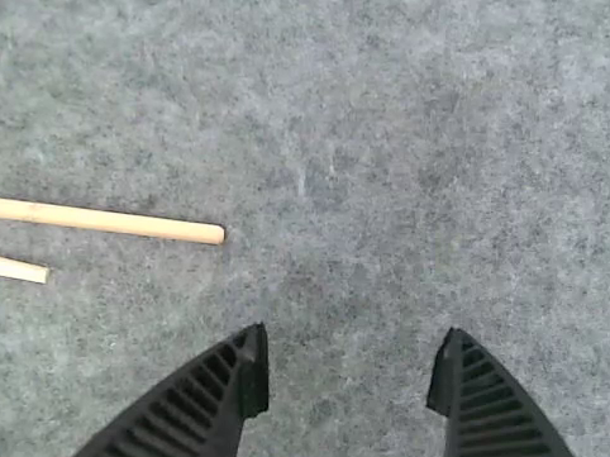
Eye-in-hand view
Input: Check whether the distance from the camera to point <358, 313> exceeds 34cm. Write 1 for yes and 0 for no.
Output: 0
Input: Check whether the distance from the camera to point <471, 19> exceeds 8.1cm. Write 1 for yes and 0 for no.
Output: 1
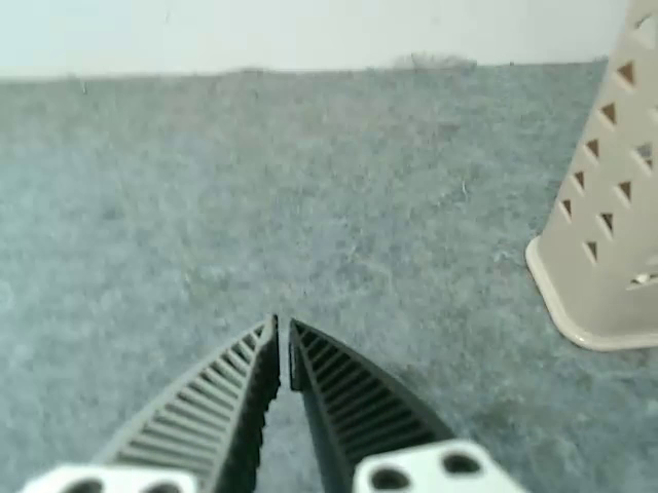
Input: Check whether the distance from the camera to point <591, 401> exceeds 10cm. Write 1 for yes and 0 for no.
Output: 1
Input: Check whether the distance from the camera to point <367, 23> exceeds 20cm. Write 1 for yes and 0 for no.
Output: 1
